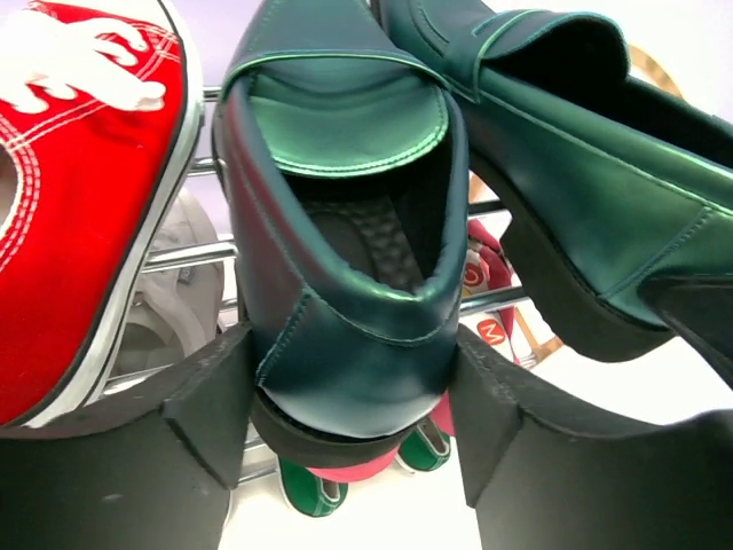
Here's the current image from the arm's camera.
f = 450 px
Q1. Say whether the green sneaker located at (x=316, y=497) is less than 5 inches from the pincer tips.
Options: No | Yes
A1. No

